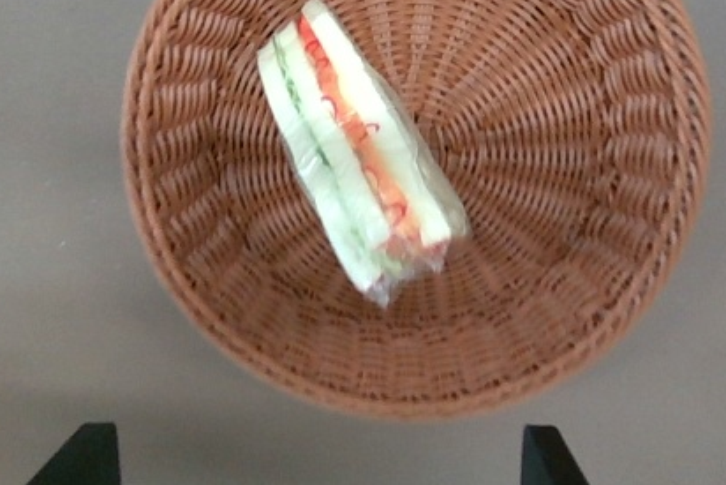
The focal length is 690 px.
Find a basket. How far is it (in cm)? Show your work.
Location: (584, 101)
Opposite edges: (122, 130), (709, 130)
Size in pixels = 709 − 122 = 587 px
True size ≈ 28.7 cm
Distance = focal length × true size / size in pixels = 690 × 28.7 / 587 = 33.7 cm
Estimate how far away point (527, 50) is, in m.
0.362
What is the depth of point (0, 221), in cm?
41.4
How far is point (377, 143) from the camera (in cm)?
29.4
